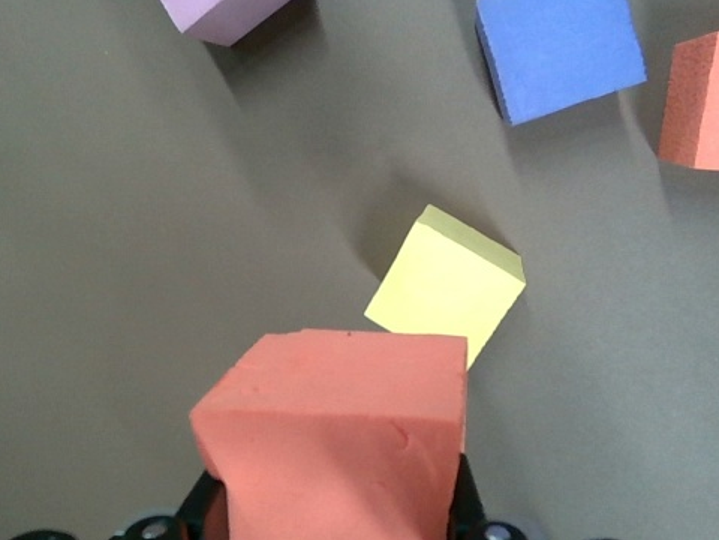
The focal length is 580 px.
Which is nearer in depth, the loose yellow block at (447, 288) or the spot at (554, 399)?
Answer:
The loose yellow block at (447, 288) sits closer.
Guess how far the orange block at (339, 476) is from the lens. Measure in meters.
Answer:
Maybe 0.128 meters.
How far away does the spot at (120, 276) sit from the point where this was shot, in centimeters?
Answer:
Approximately 40.5 centimeters.
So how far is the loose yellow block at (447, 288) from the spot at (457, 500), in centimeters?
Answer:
That's roughly 17.4 centimeters.
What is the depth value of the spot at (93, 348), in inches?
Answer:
Roughly 16.7 inches.
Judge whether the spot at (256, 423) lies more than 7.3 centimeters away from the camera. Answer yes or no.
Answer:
Yes.
